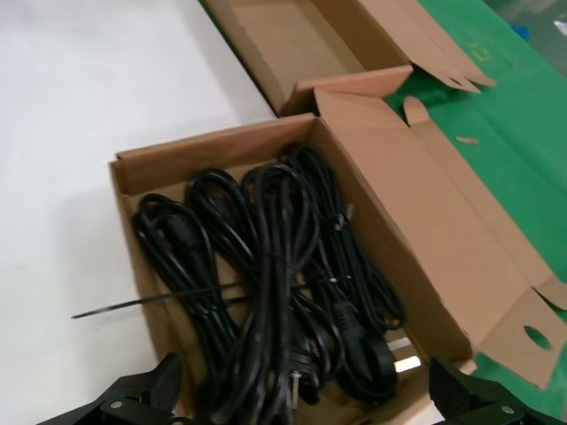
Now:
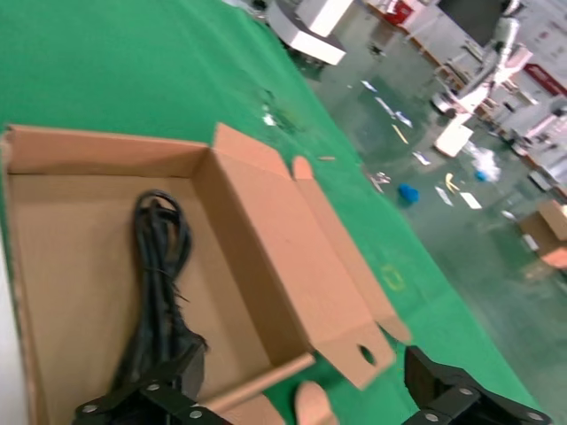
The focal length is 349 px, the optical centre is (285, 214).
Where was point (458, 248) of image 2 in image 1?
out of view
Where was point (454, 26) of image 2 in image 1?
out of view
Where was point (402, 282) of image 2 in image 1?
[489, 54]
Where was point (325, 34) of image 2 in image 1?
out of view
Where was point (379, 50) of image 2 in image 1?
out of view
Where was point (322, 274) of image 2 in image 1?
[414, 38]
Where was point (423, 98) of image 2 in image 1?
out of view
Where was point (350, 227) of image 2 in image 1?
[437, 17]
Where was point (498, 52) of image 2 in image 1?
out of view
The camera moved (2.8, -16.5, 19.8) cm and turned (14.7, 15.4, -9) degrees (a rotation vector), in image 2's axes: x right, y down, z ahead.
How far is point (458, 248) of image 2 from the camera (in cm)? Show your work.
In image 1: out of view, so can't triangulate
Depth by eye ~ 268.4 cm
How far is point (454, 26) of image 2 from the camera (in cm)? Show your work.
In image 1: out of view, so can't triangulate
Depth by eye ~ 632.8 cm
